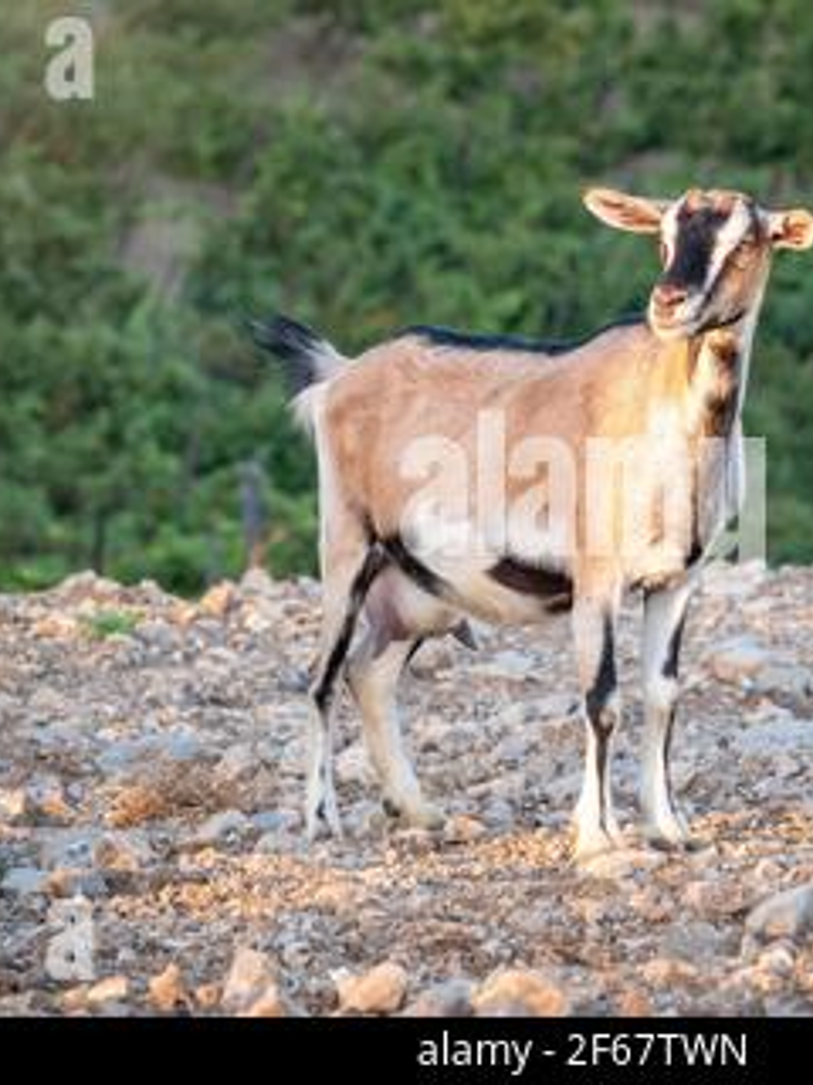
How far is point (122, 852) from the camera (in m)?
10.977
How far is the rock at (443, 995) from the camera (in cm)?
861.7
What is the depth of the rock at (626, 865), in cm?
1049.2
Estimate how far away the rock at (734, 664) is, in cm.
1420.3
